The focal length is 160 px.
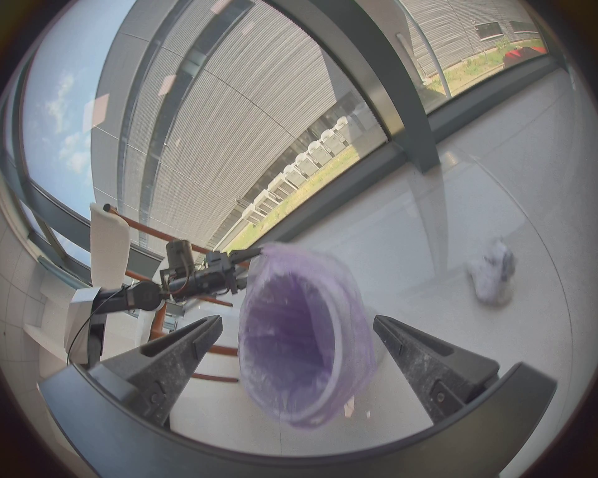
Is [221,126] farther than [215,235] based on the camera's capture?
No

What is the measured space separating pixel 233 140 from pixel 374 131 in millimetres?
453

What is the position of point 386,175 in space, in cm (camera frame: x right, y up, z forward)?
(28.6, 20.7, 46.2)

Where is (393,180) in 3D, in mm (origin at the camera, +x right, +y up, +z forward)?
(298, 188, 443)

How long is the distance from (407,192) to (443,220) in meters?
0.135

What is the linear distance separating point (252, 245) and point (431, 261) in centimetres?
84.0

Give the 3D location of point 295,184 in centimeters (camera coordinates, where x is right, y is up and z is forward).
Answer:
(-1.1, 21.6, 60.4)

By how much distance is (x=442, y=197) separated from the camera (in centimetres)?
31.5

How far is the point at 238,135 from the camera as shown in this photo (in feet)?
1.441

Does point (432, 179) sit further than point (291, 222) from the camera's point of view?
No

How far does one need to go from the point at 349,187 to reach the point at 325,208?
0.113 meters

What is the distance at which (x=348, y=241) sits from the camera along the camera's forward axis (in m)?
0.488

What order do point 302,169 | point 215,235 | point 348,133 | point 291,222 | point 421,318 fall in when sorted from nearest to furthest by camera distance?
point 421,318 < point 348,133 < point 302,169 < point 291,222 < point 215,235

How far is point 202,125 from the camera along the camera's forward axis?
15.45 inches

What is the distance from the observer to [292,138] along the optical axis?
46.4 cm

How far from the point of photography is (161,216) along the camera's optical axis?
2.254ft

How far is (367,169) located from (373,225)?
185 millimetres

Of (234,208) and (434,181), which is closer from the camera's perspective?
(434,181)

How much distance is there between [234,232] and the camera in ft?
2.683

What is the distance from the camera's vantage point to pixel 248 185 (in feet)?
1.972

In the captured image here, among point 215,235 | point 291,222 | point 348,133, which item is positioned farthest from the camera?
point 215,235

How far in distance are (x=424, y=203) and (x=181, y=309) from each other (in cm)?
277.6

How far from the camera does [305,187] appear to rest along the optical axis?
0.616 metres
